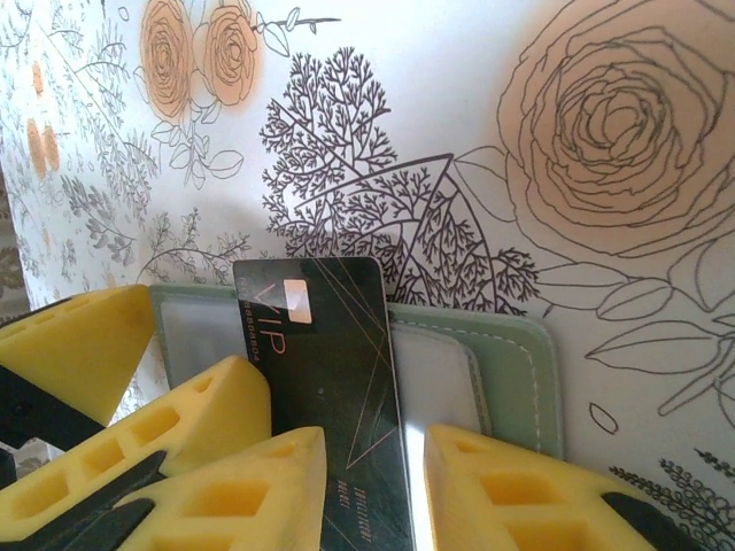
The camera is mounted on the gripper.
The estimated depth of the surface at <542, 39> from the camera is 6.8 cm.
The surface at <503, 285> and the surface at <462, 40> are 4.3 cm apart.
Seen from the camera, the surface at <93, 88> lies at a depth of 20.3 cm.
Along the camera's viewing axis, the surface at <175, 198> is 16.7 cm out.
